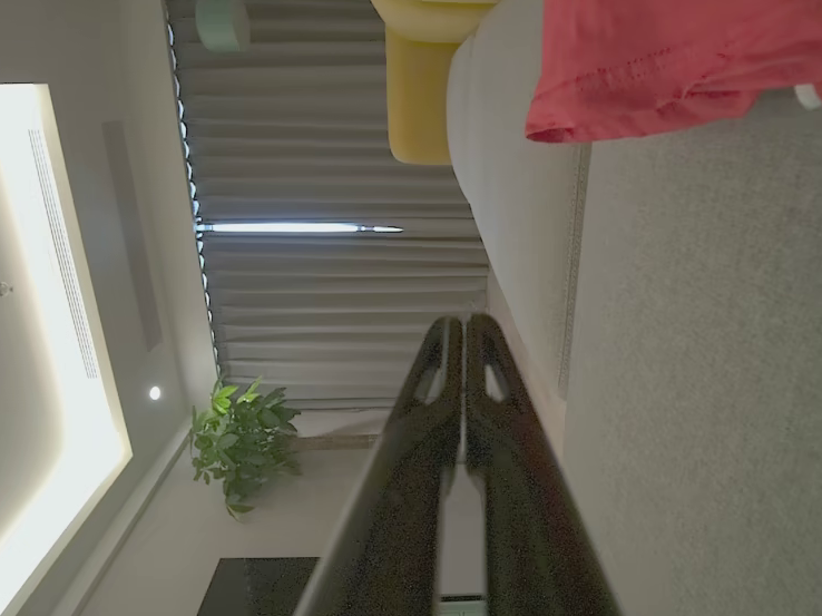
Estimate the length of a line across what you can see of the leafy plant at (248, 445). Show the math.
Actual span ≈ 61.3 cm
Endpoints: (190, 448), (292, 444)
Span in the image = √((292 − 190)² + (448 − 444)²) = 102 px
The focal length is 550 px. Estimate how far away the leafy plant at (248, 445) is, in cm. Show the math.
Distance from the camera = focal length × actual span ÷ span in the image = 550 × 61.3 ÷ 102 = 330.5 cm
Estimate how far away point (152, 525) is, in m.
3.17
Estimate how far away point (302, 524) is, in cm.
319.8
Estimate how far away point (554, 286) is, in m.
0.63
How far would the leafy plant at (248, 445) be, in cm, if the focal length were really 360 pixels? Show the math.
Distance from the camera = focal length × actual span ÷ span in the image = 360 × 61.3 ÷ 102 = 216.4 cm
